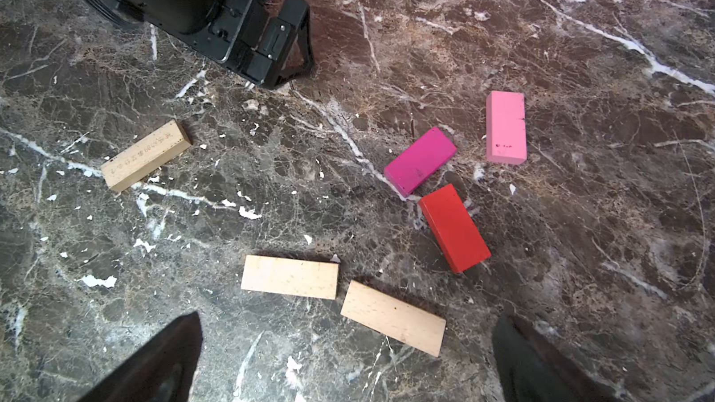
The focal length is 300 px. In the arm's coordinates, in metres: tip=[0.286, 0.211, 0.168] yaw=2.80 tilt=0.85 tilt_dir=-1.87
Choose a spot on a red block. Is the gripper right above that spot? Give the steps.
Red block: pixel (459, 239)
Where the gripper would land: (355, 306)
Offset right in the image ~ 0.083 m
Offset up in the image ~ 0.047 m
Image right, in the arm's axes = (cos(yaw), sin(yaw)) = (cos(2.80), sin(2.80)) = (-0.942, 0.335)
Image up, in the arm's axes = (-sin(yaw), cos(yaw)) = (-0.335, -0.942)
Move = offset right * image right + offset up * image up = 0.083 * (-0.942, 0.335) + 0.047 * (-0.335, -0.942) = (-0.094, -0.016) m
New position = tip + move = (0.286, 0.211) + (-0.094, -0.016) = (0.192, 0.195) m
Distance to move = sqrt((-0.094)**2 + (-0.016)**2) = 0.095 m
Lined up (within 0.02 m)? 0.095 >= 0.02, so no
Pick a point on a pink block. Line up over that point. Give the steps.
Pink block: pixel (424, 157)
Where the gripper would land: (355, 306)
Offset right in the image ~ 0.060 m
Offset up in the image ~ 0.111 m
Image right, in the arm's axes = (cos(yaw), sin(yaw)) = (cos(2.80), sin(2.80)) = (-0.942, 0.335)
Image up, in the arm's axes = (-sin(yaw), cos(yaw)) = (-0.335, -0.942)
Move = offset right * image right + offset up * image up = 0.060 * (-0.942, 0.335) + 0.111 * (-0.335, -0.942) = (-0.094, -0.084) m
New position = tip + move = (0.286, 0.211) + (-0.094, -0.084) = (0.192, 0.127) m
Distance to move = sqrt((-0.094)**2 + (-0.084)**2) = 0.126 m
Lined up to begin with (within 0.02 m)? 0.126 >= 0.02, so no
